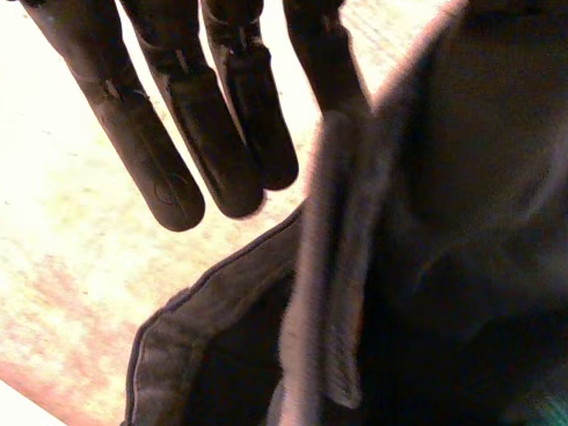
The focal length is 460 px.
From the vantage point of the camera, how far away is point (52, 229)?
0.496 meters

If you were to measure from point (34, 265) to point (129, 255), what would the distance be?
98mm

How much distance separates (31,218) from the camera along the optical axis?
49.4 cm

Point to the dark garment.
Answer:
(487, 235)

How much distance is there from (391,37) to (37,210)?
17.98 inches

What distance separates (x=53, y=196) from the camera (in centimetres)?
49.9

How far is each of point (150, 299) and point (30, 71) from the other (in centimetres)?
27.9

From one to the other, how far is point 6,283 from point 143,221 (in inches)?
6.03

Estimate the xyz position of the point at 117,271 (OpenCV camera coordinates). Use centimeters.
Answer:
(-18.1, 6.4, 50.2)

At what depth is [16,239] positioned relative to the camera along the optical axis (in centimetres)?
49.1

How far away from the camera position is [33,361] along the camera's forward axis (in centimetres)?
48.4

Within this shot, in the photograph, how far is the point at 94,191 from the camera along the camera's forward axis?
505mm

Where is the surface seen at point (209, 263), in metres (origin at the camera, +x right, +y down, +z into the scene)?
(-0.084, 0.057, 0.516)

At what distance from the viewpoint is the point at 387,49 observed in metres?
0.564

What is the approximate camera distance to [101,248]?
50.2 centimetres
